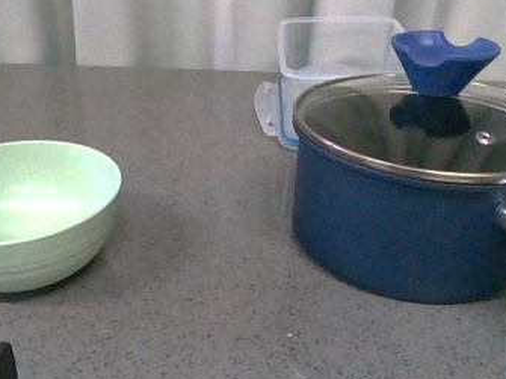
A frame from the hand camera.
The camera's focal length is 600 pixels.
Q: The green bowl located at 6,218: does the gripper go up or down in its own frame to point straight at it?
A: down
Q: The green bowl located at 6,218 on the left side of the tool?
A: yes
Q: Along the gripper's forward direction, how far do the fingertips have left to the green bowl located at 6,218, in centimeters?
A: roughly 29.7 cm
